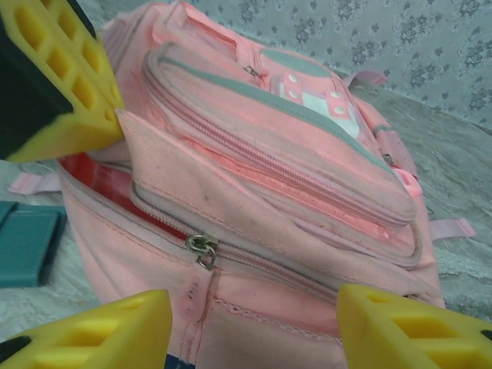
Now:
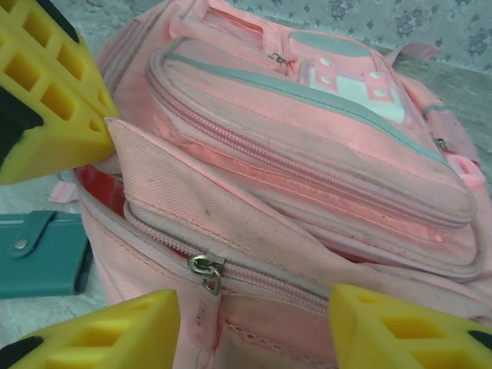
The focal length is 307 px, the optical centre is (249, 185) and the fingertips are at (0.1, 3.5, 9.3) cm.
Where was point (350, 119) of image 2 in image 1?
[319, 129]
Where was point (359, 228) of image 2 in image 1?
[327, 220]
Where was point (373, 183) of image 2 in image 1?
[338, 183]
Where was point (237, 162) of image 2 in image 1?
[224, 158]
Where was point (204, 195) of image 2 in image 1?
[205, 183]
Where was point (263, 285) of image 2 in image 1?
[250, 263]
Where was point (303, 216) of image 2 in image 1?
[282, 207]
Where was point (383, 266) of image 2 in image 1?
[347, 251]
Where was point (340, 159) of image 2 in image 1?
[312, 161]
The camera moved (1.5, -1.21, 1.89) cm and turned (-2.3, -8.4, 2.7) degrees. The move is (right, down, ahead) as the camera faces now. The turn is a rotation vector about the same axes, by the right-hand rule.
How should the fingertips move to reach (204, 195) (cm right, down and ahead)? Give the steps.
Match in image 1: (205, 183)
Lens distortion: small
Without the rotation = (205, 183) rotated by (2.3, 8.4, -2.7) degrees = (250, 172)
Disparity in x = 250 - 204 = 46 px
Pixels from centre = 250 - 249 = 1 px
Depth = (focal length * move right - pixels from centre * move ahead) / disparity = (307 * 1.5 - 1 * 1.89) / 46 = (460.5 - 1.89) / 46 = 458.61 / 46 = 10.0 cm
Right of the camera = (x - centre x) * depth / focal length = (204 - 249) * 10.0 / 307 = -1.5 cm
Down from the camera = (y - centre y) * depth / focal length = (195 - 185) * 10.0 / 307 = 0.3 cm
From the fingertips = (right, down, depth) - fingertips = (-1.5, 0.3, 10.0) - (0.1, 3.5, 9.3) = (-1.6, -3.2, 0.7) cm
Between the fingers? no
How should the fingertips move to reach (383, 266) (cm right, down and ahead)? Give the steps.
Match in image 1: (347, 251)
Lens distortion: small
Without the rotation = (347, 251) rotated by (2.3, 8.4, -2.7) degrees = (401, 236)
Disparity in y = 236 - 266 = -30 px
Pixels from centre = 236 - 185 = 51 px
Depth = (focal length * move down - pixels from centre * move ahead) / disparity = (307 * (-1.21) - 51 * 1.89) / (-30) = (-371.47 - 96.39) / (-30) = -467.86 / (-30) = 15.6 cm
Right of the camera = (x - centre x) * depth / focal length = (383 - 249) * 15.6 / 307 = 6.8 cm
Down from the camera = (y - centre y) * depth / focal length = (266 - 185) * 15.6 / 307 = 4.1 cm
From the fingertips = (right, down, depth) - fingertips = (6.8, 4.1, 15.6) - (0.1, 3.5, 9.3) = (6.7, 0.6, 6.3) cm
Between the fingers? no
